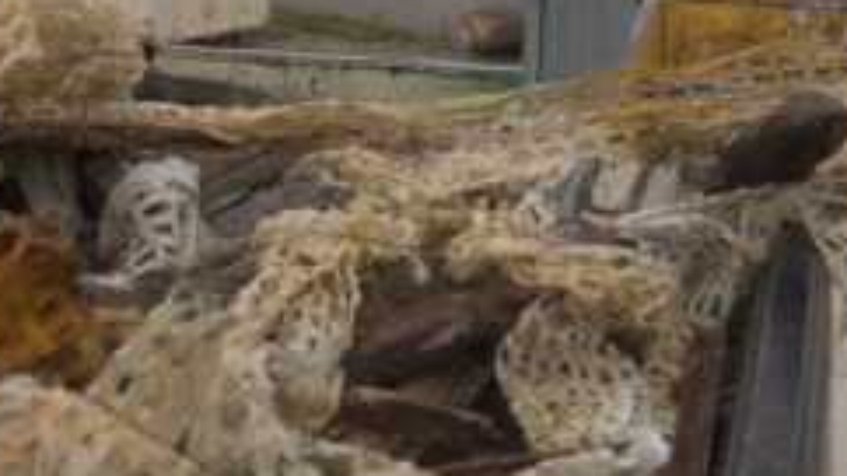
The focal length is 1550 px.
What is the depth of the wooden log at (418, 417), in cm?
218.6
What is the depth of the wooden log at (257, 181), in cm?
278.5
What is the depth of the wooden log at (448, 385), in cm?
234.4
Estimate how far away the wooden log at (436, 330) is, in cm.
236.7
